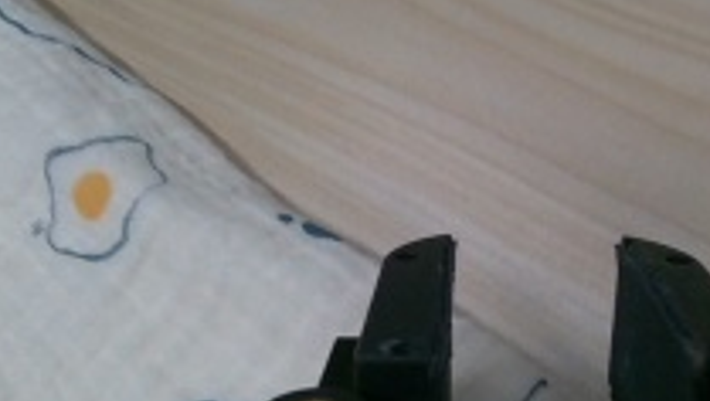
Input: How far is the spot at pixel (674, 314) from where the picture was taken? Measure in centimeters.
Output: 7.4 cm
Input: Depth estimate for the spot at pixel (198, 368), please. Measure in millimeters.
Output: 138 mm
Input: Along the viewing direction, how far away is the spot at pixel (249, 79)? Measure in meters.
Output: 0.182 m
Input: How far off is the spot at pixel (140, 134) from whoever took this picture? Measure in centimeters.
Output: 17.5 cm
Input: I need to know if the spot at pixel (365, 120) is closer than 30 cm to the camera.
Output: yes
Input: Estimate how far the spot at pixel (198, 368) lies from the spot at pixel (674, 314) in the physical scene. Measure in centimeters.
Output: 9.1 cm
